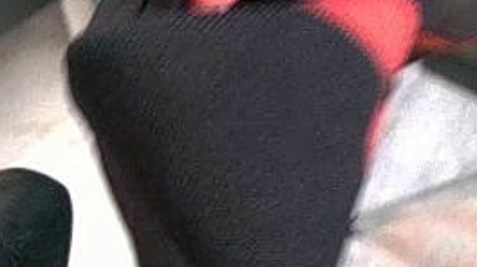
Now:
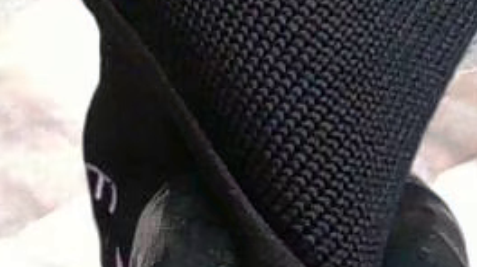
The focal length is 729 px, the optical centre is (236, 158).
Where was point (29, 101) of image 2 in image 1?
hidden
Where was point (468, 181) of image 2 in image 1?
out of view
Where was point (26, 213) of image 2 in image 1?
out of view
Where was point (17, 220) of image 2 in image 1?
out of view
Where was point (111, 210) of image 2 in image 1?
on the gripper
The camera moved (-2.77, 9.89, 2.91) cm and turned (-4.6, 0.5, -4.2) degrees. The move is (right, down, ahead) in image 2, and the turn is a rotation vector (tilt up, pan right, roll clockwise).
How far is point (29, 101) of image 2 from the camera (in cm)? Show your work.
Same point in image 1: hidden, so can't triangulate
Estimated depth ≈ 90.5 cm
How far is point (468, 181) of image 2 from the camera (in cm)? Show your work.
Same point in image 1: out of view, so can't triangulate
Estimated depth ≈ 84.5 cm
